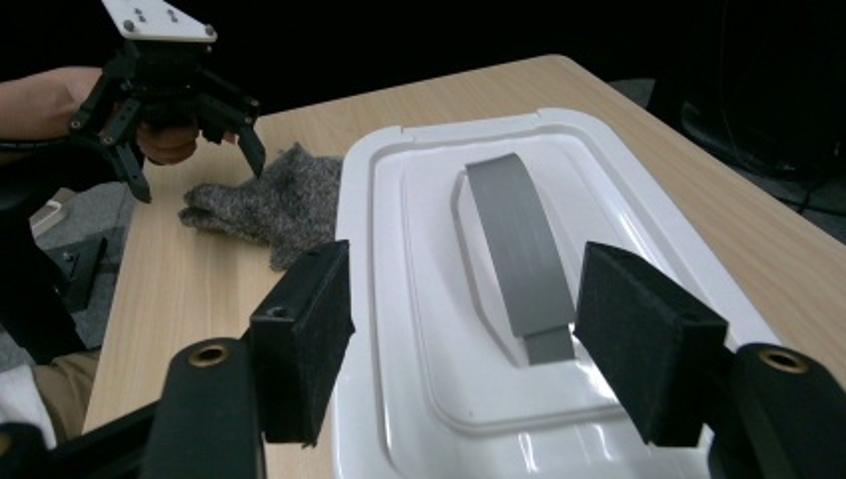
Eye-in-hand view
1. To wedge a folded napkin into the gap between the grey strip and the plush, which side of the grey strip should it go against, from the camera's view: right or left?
left
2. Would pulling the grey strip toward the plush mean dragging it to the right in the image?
no
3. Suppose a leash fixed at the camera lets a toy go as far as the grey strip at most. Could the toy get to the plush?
no
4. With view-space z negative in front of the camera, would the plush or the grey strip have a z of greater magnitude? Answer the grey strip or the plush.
the plush
